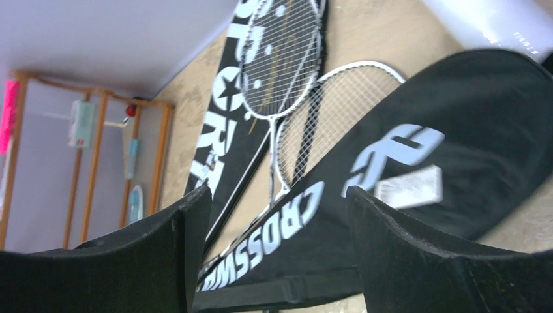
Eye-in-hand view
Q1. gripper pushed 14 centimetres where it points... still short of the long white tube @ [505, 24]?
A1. yes

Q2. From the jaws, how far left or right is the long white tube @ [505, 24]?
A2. right: 8.3 inches

